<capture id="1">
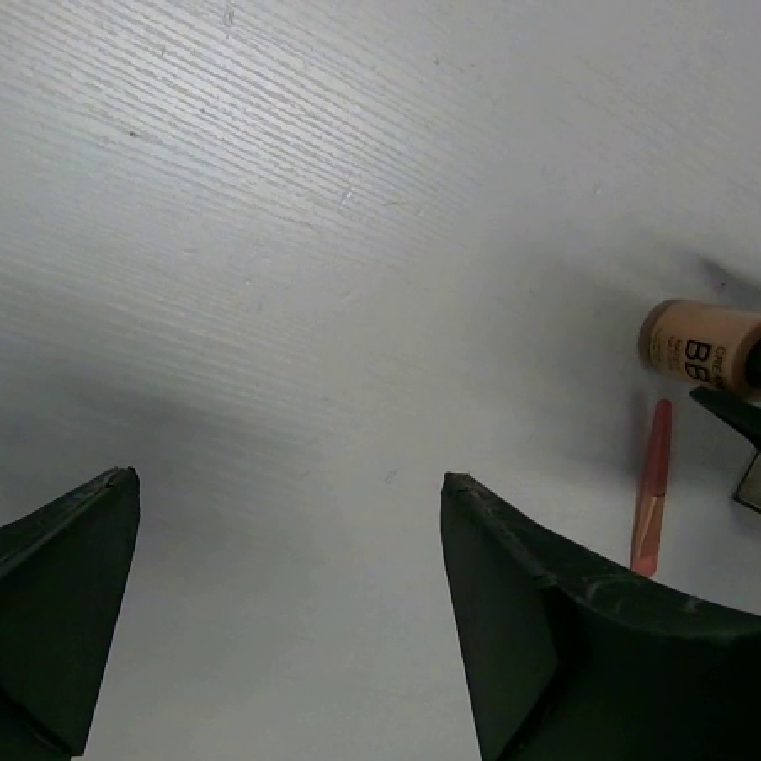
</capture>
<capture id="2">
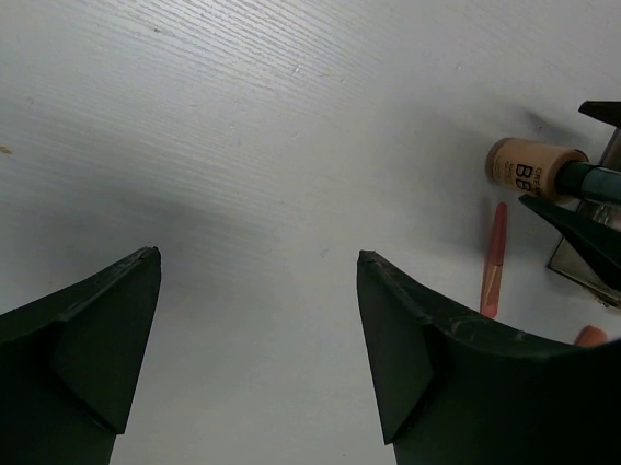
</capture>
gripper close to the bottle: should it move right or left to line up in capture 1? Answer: right
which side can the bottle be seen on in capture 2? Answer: right
